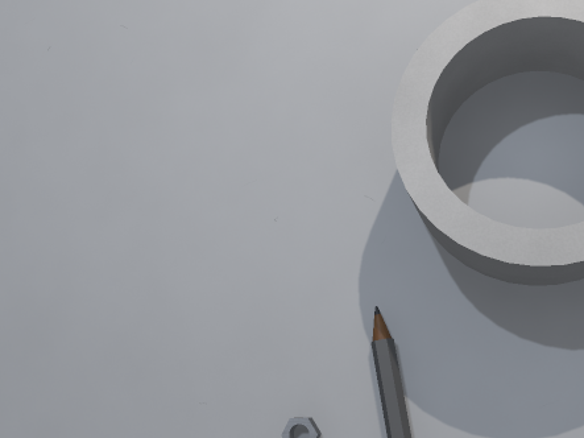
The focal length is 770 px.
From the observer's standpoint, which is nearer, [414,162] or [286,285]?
[414,162]

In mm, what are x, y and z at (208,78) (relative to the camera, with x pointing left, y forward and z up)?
(38, 354, 65)

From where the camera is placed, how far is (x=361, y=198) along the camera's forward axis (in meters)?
0.321

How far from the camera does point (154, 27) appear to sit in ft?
1.206

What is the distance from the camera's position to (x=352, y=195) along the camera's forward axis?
322 millimetres

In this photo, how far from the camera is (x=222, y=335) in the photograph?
325mm

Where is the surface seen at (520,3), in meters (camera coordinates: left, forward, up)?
(-0.081, 0.271, 0.076)

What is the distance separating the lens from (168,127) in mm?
354

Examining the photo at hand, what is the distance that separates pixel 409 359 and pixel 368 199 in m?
0.067

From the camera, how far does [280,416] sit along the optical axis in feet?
1.019

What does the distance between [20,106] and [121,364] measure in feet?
0.460

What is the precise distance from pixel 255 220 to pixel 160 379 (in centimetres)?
7.9

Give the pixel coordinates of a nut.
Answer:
[290,434]

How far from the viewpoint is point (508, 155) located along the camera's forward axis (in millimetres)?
308

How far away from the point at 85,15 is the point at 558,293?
0.844 feet

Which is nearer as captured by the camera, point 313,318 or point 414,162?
point 414,162

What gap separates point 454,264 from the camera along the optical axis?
30.5 centimetres
